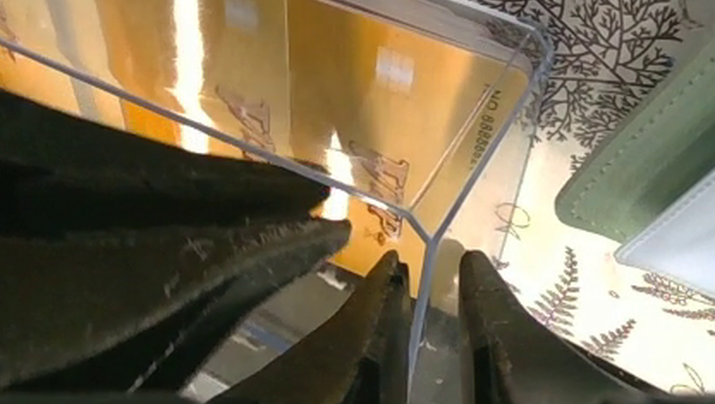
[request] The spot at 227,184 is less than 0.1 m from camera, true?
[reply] nope
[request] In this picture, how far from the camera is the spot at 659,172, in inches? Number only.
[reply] 5.5
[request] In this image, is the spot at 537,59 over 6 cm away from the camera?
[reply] yep
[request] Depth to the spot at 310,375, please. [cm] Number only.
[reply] 8.6
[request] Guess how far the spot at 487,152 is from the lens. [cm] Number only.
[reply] 16.3
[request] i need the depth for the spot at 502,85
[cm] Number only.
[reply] 14.7
